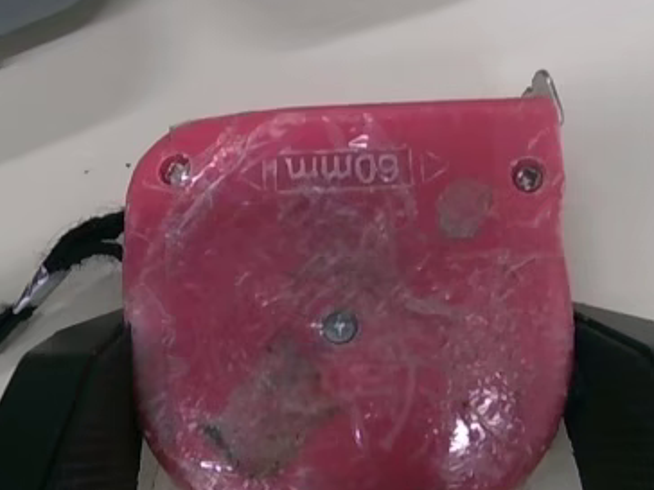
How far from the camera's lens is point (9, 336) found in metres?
0.101

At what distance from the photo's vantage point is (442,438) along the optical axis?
0.084 m

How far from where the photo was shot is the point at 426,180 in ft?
0.295

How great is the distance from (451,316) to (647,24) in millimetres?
62

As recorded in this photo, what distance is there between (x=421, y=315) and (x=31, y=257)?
0.191 ft

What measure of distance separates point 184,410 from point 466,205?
0.043 meters

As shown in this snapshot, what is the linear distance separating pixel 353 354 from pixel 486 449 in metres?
0.019

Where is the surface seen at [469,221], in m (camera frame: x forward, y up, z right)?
(0.089, 0.003, 0.018)

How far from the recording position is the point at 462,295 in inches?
3.44

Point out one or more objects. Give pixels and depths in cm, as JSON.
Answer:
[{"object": "tape measure", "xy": [349, 313], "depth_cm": 8.7}]

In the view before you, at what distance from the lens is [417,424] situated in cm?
8.4

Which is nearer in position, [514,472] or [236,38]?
[514,472]

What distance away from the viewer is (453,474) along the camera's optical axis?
8.3 centimetres

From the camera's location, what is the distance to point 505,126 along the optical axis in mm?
91

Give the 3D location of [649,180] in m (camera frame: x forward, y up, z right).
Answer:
(0.106, 0.009, 0.047)

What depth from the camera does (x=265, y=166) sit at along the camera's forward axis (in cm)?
9.0

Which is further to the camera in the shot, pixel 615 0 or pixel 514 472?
pixel 615 0
